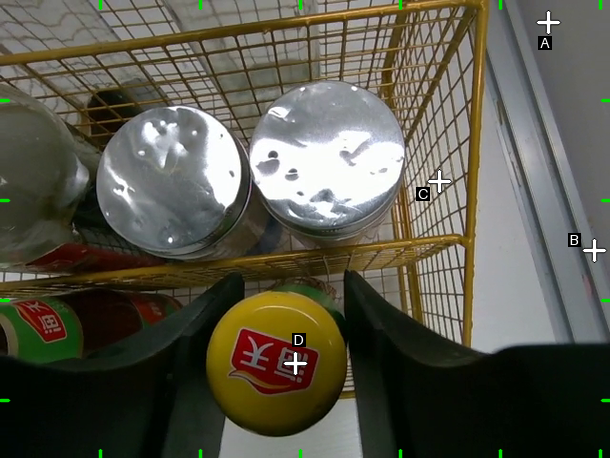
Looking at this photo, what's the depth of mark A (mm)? Approx. 353 millimeters
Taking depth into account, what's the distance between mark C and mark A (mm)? Approx. 196 millimeters
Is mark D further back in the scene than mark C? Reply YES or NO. NO
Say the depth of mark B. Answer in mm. Approx. 312 millimeters
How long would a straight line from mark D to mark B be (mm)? Approx. 331 millimeters
